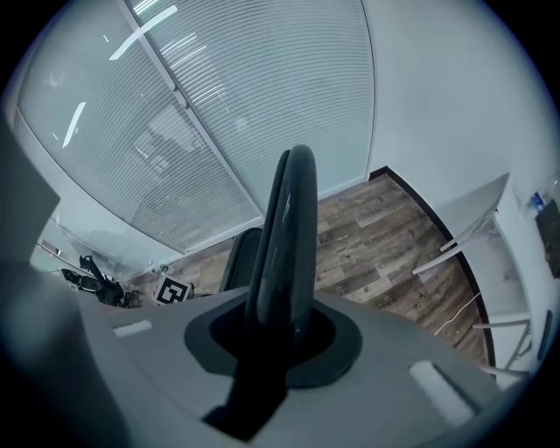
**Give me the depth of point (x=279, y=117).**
Point (x=279, y=117) sits about 0.651 m away.

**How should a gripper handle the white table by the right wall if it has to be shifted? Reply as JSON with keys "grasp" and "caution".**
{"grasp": "hold it by the edge of the top or a leg", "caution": "move it slowly, there are things on top that could slide off"}

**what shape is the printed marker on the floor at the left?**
square

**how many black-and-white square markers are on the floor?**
just one

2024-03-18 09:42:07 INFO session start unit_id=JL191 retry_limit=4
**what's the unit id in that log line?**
JL191

